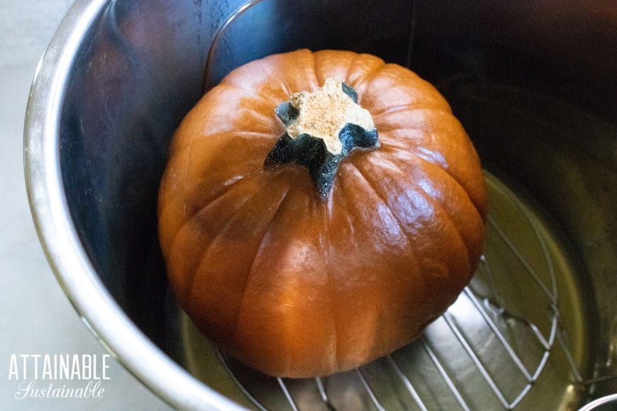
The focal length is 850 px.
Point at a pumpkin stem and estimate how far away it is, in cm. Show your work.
Pixel: (322, 132)
Endpoints: (267, 168), (356, 93)
Apparent size = √((356 − 267)² + (168 − 93)²) = 116 px
Physical size ≈ 5.2 cm
Depth = focal length × physical size ÷ apparent size = 850 × 5.2 ÷ 116 = 38.1 cm
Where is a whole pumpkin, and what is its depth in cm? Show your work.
Pixel: (329, 237)
Endpoints: (170, 271), (476, 160)
Apparent size = √((476 − 170)² + (271 − 160)²) = 326 px
Physical size ≈ 15.5 cm
Depth = focal length × physical size ÷ apparent size = 850 × 15.5 ÷ 326 = 40.4 cm
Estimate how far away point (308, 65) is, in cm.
44.4
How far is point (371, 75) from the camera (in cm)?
44.1
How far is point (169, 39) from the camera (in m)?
0.463
